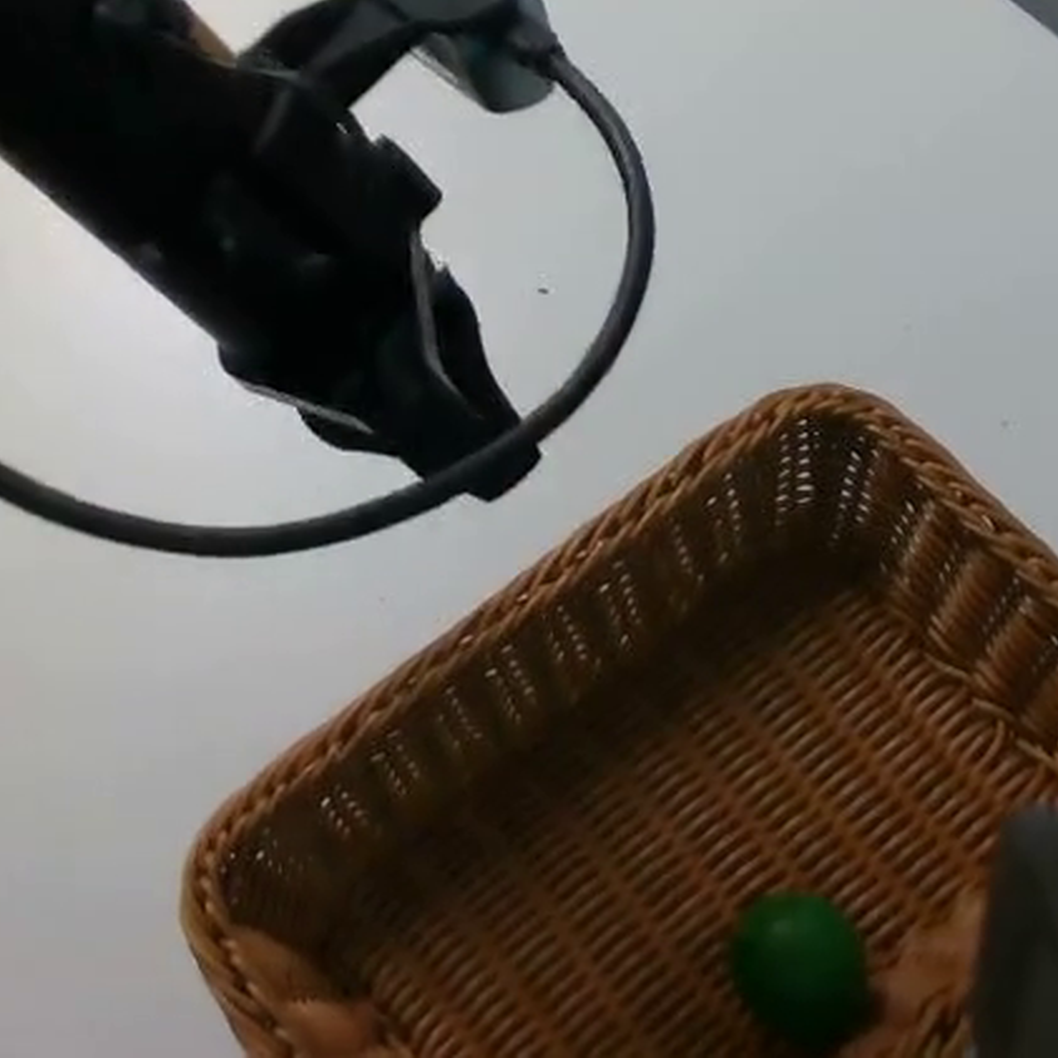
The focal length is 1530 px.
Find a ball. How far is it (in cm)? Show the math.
Pixel: (800, 963)
Edges: (747, 1007), (858, 933)
Span in the image = sqrt((858 - 747)^2 + (1007 - 933)^2) = 133 px
Actual span ≈ 4.1 cm
Distance = focal length * actual span / span in the image = 1530 * 4.1 / 133 = 47.2 cm
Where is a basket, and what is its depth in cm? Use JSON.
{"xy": [518, 619], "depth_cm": 50.2}
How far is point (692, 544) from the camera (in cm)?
53.8
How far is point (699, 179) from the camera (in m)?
0.66
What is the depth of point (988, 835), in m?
0.52
